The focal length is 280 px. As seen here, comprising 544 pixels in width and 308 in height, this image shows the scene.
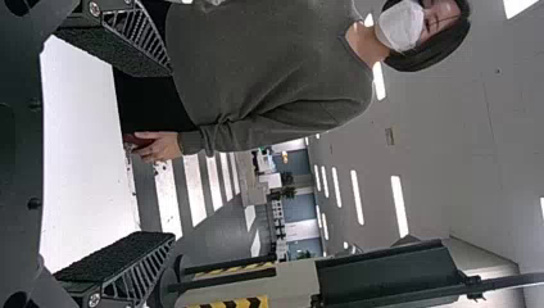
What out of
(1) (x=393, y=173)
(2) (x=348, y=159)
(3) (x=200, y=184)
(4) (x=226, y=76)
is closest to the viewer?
(4) (x=226, y=76)

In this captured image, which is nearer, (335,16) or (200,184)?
(335,16)

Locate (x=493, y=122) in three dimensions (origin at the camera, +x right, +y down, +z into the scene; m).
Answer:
(1.645, -0.230, 2.094)

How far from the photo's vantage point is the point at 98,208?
0.474 metres

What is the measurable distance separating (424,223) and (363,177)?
2.318 m

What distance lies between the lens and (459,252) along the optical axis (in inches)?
96.48

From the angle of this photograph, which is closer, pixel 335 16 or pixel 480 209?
pixel 335 16

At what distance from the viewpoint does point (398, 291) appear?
142.9cm

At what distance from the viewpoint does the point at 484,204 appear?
233.0cm

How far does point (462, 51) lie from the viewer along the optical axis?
2.314 metres

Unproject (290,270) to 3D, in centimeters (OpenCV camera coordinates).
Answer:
(13.6, 112.4, 266.0)

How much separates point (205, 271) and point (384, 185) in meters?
3.240

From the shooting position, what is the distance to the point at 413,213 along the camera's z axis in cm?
365.8

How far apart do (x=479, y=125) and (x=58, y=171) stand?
2.712 m

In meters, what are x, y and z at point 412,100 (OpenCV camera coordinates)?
(1.612, -0.617, 3.287)

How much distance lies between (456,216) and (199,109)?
2.906 m

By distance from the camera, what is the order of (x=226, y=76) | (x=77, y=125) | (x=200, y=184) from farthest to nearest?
1. (x=200, y=184)
2. (x=226, y=76)
3. (x=77, y=125)

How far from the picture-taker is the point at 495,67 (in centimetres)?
199.6

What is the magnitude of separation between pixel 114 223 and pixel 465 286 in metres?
1.545

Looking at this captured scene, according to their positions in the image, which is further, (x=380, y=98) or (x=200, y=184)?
(x=380, y=98)

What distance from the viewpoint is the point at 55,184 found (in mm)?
395

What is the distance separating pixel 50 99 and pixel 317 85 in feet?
1.937

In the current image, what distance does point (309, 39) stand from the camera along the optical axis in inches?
29.26
